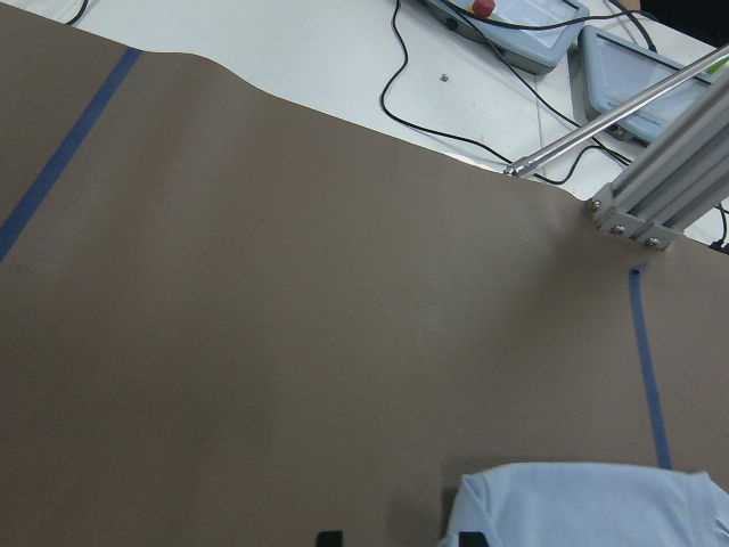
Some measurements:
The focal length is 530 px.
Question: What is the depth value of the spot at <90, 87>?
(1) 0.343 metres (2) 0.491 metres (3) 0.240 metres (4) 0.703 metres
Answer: (1)

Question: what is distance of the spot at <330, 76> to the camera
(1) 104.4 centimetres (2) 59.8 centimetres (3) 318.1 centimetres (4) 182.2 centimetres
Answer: (2)

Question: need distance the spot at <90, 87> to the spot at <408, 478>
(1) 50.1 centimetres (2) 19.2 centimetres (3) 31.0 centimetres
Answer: (3)

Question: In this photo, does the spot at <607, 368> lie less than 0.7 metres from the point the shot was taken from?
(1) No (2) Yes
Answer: (2)

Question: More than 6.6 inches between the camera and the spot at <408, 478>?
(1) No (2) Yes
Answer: (2)

